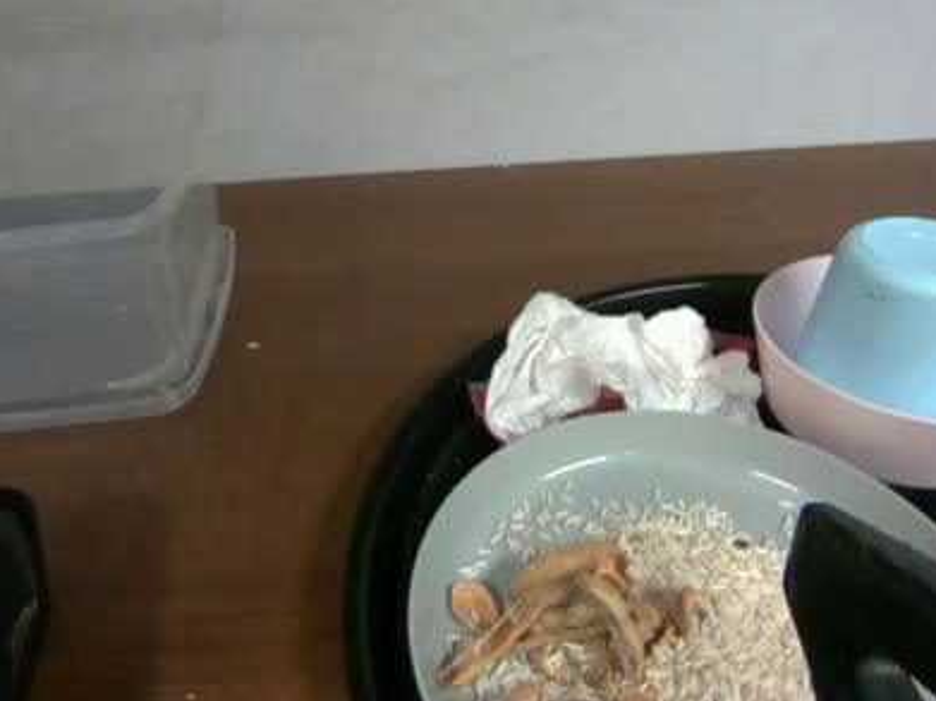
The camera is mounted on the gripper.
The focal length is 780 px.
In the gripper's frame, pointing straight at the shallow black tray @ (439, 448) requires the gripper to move down.
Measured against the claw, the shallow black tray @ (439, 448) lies right.
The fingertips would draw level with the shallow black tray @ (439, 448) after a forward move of 20.4 centimeters.
